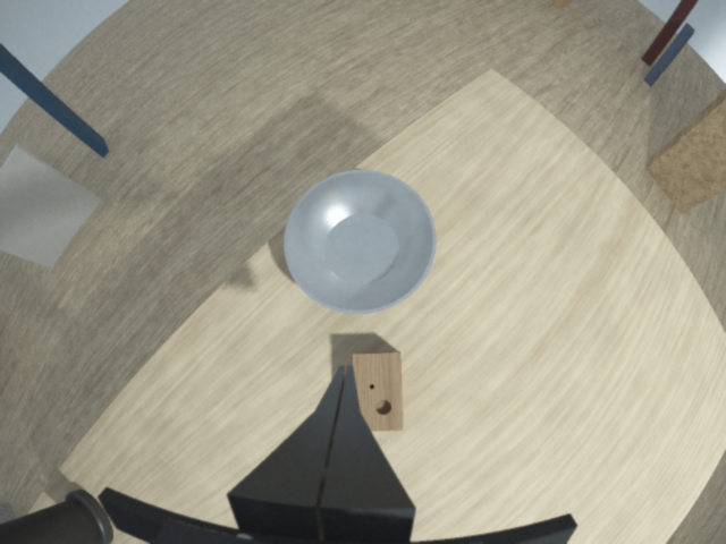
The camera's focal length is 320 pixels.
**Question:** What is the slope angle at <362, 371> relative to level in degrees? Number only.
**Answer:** 0

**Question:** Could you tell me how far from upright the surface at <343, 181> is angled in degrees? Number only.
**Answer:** 29

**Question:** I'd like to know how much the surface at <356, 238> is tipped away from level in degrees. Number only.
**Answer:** 0

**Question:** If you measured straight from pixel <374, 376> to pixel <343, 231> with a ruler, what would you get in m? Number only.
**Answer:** 0.139

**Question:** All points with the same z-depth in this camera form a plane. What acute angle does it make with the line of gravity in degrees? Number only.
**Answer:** 76

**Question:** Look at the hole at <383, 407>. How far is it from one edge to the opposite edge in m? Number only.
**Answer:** 0.013

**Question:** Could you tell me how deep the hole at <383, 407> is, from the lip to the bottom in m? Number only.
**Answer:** 0.007

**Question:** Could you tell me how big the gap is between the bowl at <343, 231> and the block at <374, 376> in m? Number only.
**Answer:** 0.032

